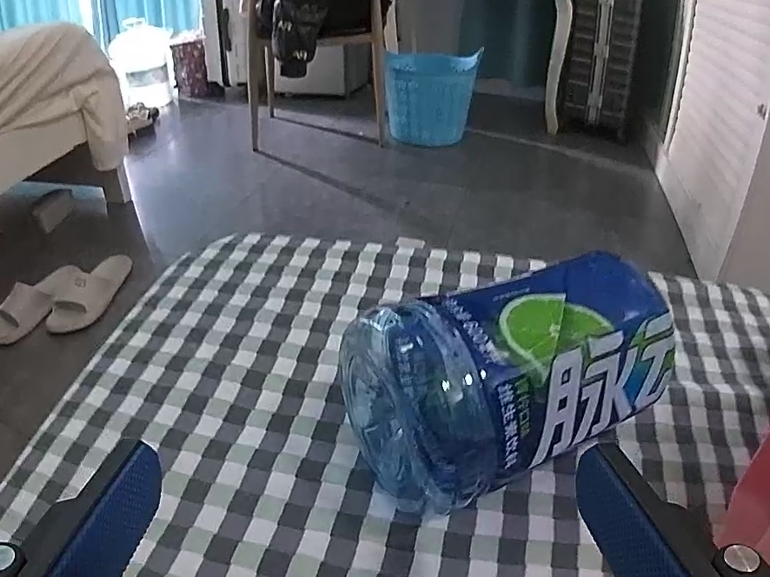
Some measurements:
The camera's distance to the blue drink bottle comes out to 14 centimeters.
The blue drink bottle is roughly 6 centimeters across.
